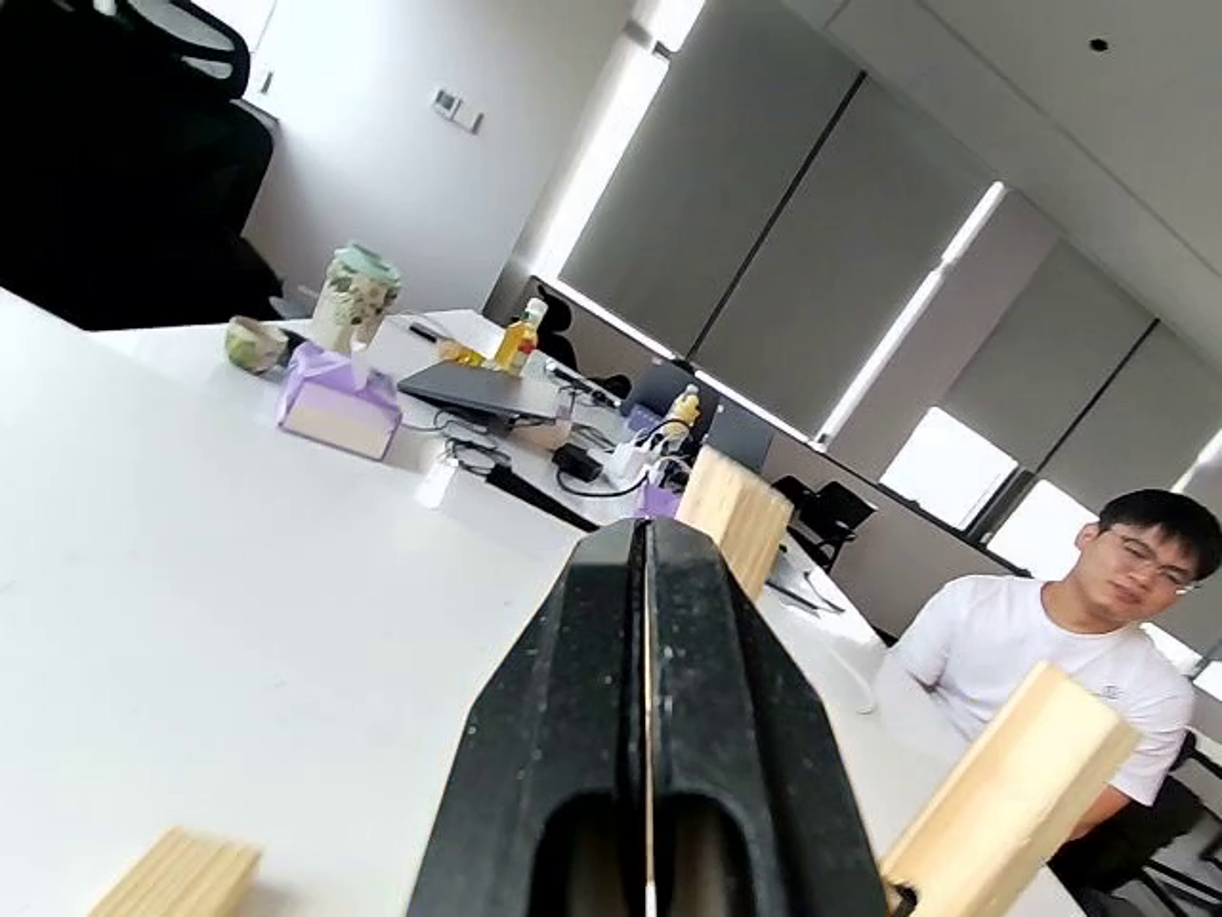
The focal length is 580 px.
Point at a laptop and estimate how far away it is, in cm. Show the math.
Position in the image: (468, 400)
Edges: (403, 378), (556, 410)
Size in the image = sqrt((556 - 403)**2 + (410 - 378)**2) = 156 px
Physical size ~ 24.0 cm
Depth = focal length * physical size / size in the image = 580 * 24.0 / 156 = 89.2 cm
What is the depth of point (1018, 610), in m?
1.127
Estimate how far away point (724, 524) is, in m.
0.157
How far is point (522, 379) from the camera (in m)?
1.135
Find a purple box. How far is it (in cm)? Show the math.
Position in the image: (337, 402)
Edges: (327, 444), (354, 364)
Size in the image = sqrt((354 - 327)**2 + (444 - 364)**2) = 84 px
Physical size ~ 8.6 cm
Depth = focal length * physical size / size in the image = 580 * 8.6 / 84 = 59.4 cm
